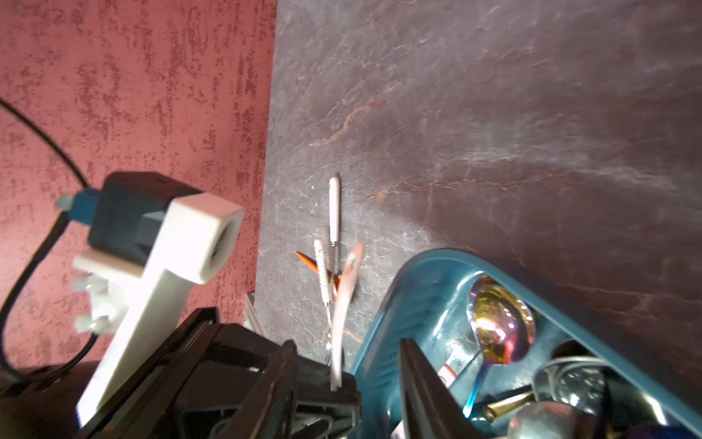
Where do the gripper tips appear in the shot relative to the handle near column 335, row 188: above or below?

below

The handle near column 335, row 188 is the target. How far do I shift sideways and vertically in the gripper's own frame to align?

0.7 in left; 1.2 in down

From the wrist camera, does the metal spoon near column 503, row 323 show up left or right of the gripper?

right

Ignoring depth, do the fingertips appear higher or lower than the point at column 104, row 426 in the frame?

higher

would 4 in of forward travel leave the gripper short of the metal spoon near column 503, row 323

no

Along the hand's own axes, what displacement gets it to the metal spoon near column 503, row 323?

3.8 in right; 1.5 in down; 1.9 in forward

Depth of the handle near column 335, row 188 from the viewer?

roughly 13.1 in

